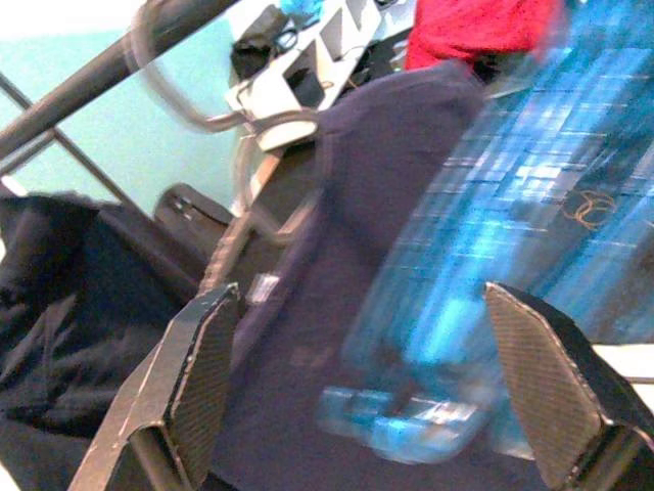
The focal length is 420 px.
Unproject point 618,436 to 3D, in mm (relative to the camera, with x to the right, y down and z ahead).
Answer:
(48, 32, 68)

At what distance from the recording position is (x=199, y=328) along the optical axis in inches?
3.47

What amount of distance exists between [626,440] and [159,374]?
0.081m

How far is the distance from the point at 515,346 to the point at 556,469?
2.6cm

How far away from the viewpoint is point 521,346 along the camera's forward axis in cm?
9.5

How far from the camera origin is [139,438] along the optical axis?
0.067 m

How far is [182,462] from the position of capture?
0.072 m

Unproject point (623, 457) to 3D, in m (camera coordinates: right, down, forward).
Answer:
(0.049, 0.036, 0.068)

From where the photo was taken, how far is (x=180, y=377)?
0.252 ft

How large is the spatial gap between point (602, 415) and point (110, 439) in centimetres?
8.2

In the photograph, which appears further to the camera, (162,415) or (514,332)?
(514,332)

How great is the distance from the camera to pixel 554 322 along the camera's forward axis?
8.7 centimetres

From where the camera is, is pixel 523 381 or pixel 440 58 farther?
pixel 440 58

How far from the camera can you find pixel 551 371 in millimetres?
83

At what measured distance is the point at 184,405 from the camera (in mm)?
75

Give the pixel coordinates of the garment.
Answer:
(338, 339)

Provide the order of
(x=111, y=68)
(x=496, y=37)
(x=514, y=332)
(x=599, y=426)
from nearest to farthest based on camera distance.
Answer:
(x=599, y=426) < (x=514, y=332) < (x=111, y=68) < (x=496, y=37)

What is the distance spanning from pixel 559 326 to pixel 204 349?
0.074 m
